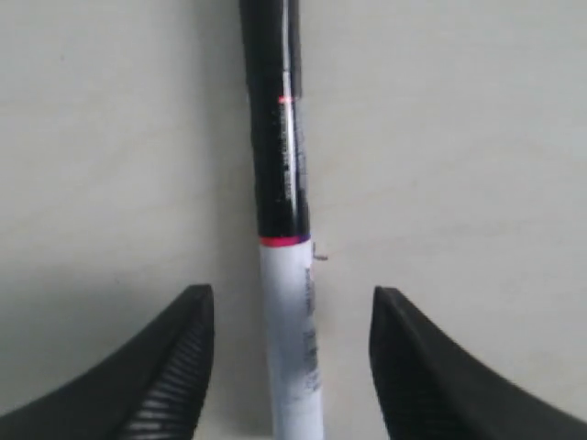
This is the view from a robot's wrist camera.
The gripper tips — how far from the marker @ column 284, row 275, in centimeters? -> 1.3 centimeters
